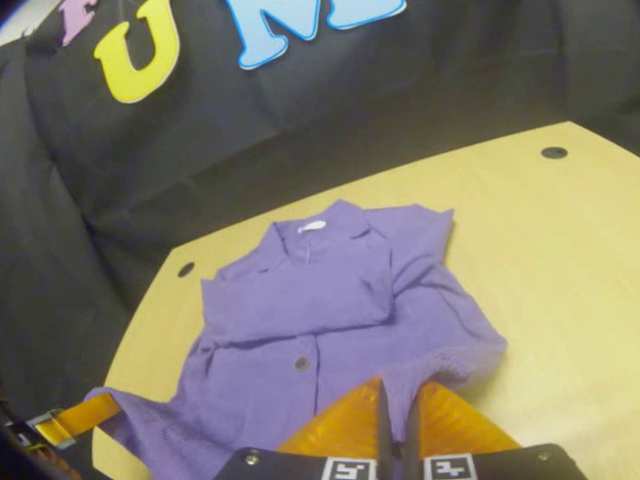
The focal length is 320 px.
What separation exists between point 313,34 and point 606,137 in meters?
0.698

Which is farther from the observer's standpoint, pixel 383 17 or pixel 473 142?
pixel 473 142

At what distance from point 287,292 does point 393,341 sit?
0.609ft

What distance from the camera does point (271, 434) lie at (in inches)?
10.92

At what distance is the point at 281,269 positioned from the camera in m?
0.506

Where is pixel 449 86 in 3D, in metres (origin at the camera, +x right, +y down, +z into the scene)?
(0.236, -0.346, 0.514)

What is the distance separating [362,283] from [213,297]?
28.3 centimetres

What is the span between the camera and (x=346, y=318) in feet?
1.186

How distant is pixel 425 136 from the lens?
59.3 cm

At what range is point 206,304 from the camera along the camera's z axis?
0.510m

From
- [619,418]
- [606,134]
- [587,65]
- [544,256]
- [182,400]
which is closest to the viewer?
[619,418]

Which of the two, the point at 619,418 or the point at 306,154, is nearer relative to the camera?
the point at 619,418

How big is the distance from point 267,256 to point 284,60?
16.87 inches

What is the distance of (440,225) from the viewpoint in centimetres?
40.1

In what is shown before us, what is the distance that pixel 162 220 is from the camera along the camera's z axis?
0.821 metres

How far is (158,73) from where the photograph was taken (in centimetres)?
56.2

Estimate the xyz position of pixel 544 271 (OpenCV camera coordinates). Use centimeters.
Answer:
(25.3, 4.3, 29.2)

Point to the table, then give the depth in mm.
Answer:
(629, 288), 209 mm
